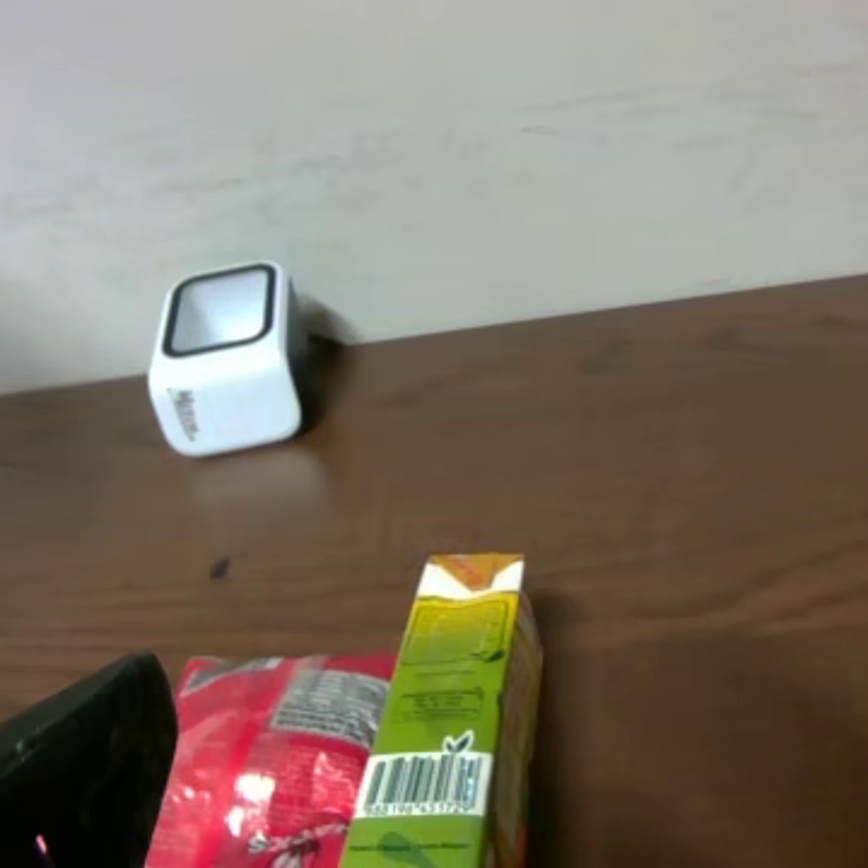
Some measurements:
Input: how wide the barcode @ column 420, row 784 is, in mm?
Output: ~16 millimetres
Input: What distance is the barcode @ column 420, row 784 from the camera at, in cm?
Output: ~21.5 centimetres
